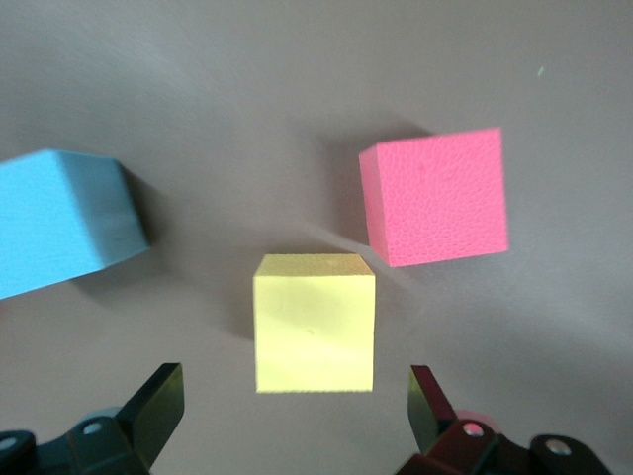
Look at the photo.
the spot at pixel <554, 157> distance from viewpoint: 24.7 cm.
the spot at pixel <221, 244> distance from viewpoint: 24.7 cm.
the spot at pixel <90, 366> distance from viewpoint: 25.6 cm.
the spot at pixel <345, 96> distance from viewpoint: 23.7 cm.
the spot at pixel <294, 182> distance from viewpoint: 24.3 cm.
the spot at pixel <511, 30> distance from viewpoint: 23.5 cm.
